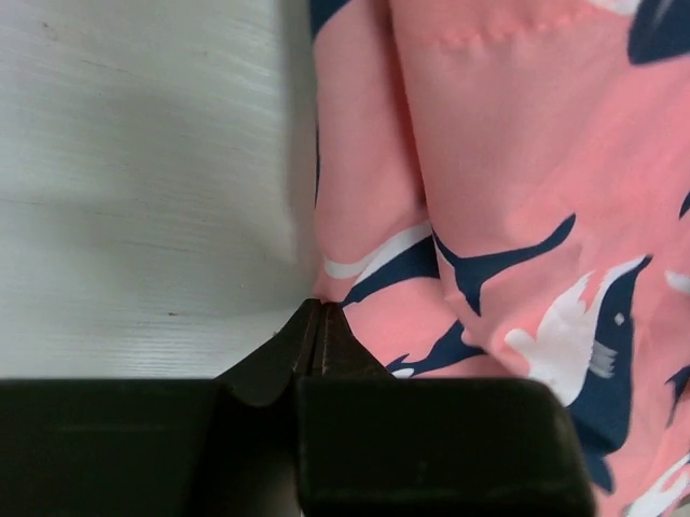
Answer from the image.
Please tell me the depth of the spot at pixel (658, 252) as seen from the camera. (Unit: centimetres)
17.9
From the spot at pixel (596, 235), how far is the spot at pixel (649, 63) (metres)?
0.061
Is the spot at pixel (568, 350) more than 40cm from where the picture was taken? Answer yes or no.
no
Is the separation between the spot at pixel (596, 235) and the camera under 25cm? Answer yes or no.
yes
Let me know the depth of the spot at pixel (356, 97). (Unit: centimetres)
10.2
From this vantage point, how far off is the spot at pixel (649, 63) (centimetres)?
11.7
